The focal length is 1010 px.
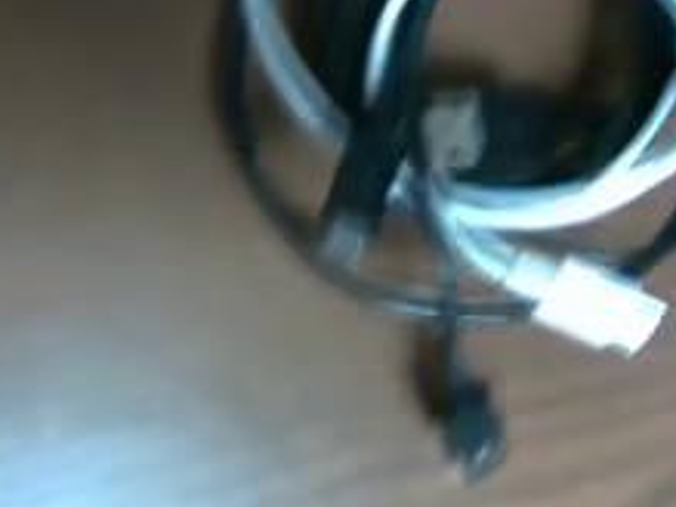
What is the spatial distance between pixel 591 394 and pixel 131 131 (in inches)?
5.02

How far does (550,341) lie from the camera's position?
244 mm

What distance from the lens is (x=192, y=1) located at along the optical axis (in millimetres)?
209

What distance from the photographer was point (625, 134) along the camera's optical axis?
0.731 feet

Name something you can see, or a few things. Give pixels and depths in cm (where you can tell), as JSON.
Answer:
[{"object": "small white plug", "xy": [603, 304], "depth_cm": 19.8}, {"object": "thin black cable", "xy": [257, 112]}, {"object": "black plug", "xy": [470, 440], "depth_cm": 22.3}]

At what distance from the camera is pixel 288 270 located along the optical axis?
219mm

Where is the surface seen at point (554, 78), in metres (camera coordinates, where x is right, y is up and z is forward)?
(0.050, 0.041, 0.241)

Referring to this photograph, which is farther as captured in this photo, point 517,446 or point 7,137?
point 517,446

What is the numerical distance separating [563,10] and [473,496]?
116 mm

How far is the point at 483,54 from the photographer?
0.23 metres

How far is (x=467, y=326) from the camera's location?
0.23 m

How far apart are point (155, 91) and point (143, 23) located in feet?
0.05

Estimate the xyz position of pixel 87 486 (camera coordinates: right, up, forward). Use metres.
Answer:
(-0.052, -0.048, 0.204)

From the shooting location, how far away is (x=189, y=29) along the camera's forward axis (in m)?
0.21

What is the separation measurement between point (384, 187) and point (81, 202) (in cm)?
6.1

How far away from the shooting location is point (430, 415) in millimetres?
233
